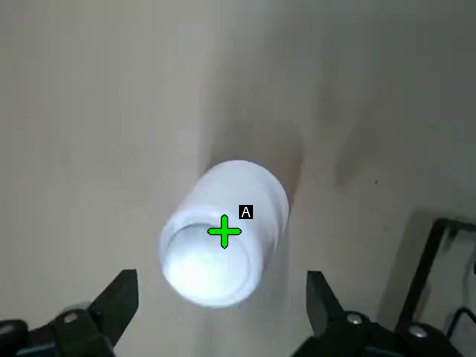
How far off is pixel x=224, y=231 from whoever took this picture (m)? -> 0.135
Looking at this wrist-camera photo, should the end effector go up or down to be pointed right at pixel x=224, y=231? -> up
